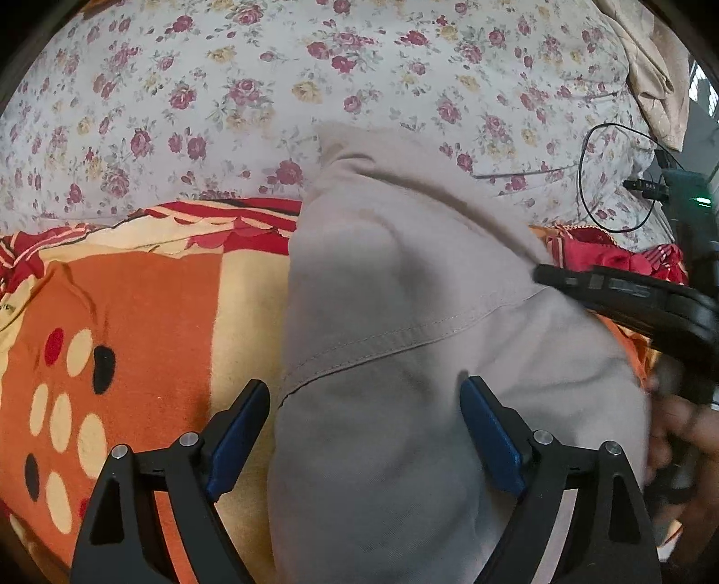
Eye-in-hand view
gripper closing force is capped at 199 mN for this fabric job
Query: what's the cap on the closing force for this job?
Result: 199 mN
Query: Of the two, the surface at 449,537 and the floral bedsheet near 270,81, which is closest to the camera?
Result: The surface at 449,537.
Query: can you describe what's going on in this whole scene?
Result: a grey piece of clothing with a stitched seam is hanging up in front of the camera, with a black device and part of a hand on the right. behind it there's an orange, yellow and red blanket with spots, and a white cloth with pink flowers. two black gripper fingers with blue pads reach in from the bottom.
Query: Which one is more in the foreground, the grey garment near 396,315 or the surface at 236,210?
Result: The grey garment near 396,315.
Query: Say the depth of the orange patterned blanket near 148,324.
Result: 0.137 m.
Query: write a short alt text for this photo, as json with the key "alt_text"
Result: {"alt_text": "a grey garment held up in front of a colourful blanket and a floral sheet, with black gripper jaws in the foreground"}
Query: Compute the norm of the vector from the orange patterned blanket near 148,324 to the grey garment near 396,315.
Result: 0.152 m.
